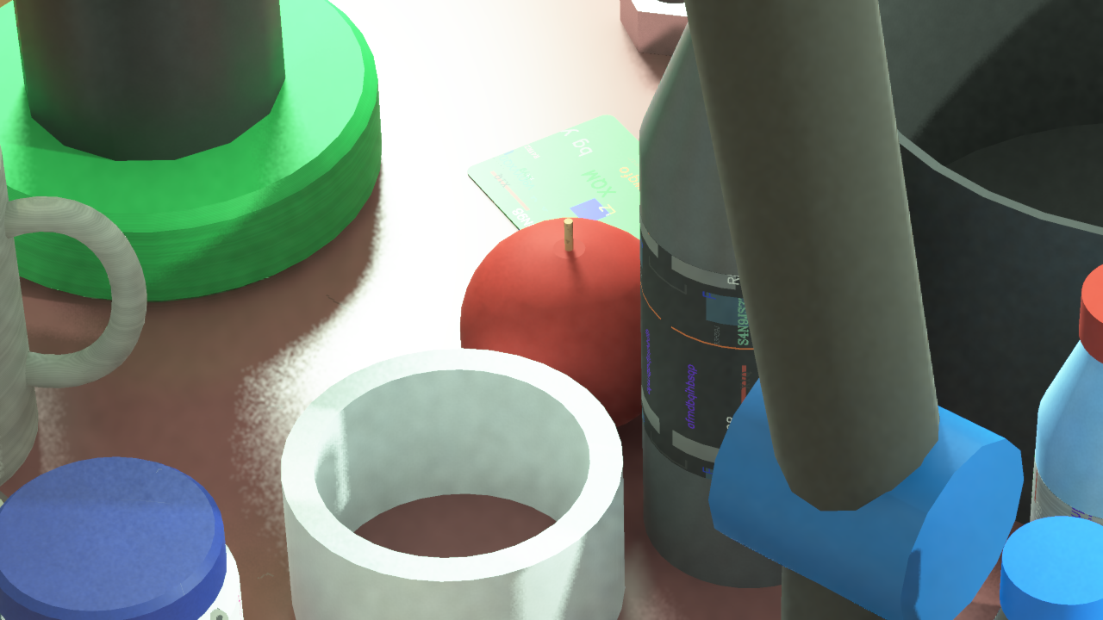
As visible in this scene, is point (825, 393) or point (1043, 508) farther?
point (1043, 508)

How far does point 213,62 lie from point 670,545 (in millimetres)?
209

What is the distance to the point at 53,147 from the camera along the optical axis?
1284 millimetres

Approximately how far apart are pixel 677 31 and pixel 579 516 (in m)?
0.271

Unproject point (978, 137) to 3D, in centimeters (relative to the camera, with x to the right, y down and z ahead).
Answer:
(13.4, -5.4, 131.9)

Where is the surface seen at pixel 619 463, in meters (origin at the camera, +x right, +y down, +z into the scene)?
(0.019, 0.042, 1.152)

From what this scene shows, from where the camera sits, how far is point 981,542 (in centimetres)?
104.6

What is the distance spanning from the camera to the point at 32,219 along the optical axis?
1.180m

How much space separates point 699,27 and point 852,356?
0.110m

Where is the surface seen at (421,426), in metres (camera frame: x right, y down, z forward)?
(-0.037, 0.033, 1.195)

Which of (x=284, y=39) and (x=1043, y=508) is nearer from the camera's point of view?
(x=1043, y=508)

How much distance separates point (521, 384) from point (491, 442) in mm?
27

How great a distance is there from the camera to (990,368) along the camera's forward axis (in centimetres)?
116.8

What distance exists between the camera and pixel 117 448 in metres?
1.232

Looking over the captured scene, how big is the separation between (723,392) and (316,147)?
0.659 ft

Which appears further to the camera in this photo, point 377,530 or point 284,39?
point 284,39

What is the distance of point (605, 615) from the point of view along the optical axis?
45.74 inches

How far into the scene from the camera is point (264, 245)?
50.19 inches

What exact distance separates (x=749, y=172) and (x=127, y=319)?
1.047ft

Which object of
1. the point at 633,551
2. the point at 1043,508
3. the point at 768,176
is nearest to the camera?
the point at 768,176

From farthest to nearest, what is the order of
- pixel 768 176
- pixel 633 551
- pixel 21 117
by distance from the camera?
pixel 21 117, pixel 633 551, pixel 768 176

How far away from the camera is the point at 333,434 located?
1171mm

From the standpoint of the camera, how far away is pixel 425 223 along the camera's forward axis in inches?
51.46
